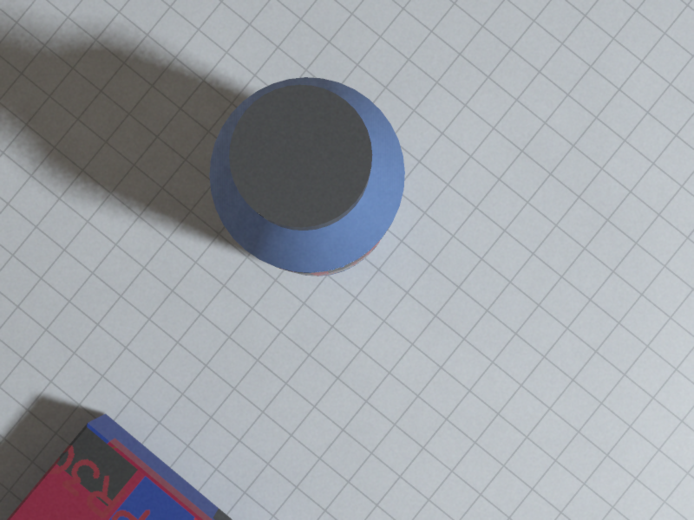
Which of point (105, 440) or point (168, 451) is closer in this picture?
point (105, 440)

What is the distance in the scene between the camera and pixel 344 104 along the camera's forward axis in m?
0.230

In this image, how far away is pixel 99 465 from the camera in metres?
0.323

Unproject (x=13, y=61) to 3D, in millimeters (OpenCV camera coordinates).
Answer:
(-107, -64, 352)

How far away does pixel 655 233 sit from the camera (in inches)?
13.80

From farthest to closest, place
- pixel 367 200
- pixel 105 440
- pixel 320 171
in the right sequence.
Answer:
pixel 105 440
pixel 367 200
pixel 320 171

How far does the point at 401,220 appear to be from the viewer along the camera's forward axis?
0.351 metres

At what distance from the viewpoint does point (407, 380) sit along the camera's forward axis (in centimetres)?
34.9

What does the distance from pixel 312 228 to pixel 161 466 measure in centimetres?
13.6

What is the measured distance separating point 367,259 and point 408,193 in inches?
0.97

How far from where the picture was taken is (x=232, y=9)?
353mm

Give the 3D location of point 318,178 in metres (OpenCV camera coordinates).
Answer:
(-0.006, -0.017, 0.230)

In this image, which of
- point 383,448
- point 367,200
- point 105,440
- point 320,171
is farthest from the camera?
point 383,448

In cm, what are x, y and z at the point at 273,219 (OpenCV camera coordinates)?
(-1.5, -0.8, 23.0)

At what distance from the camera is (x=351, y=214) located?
248 millimetres

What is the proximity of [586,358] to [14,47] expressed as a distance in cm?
20.8

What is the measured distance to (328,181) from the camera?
230 millimetres

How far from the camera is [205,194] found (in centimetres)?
35.1

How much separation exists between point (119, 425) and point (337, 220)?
0.141 meters

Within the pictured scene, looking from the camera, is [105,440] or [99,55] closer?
[105,440]

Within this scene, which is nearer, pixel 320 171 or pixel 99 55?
pixel 320 171

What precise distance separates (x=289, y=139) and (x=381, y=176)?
3.1 centimetres
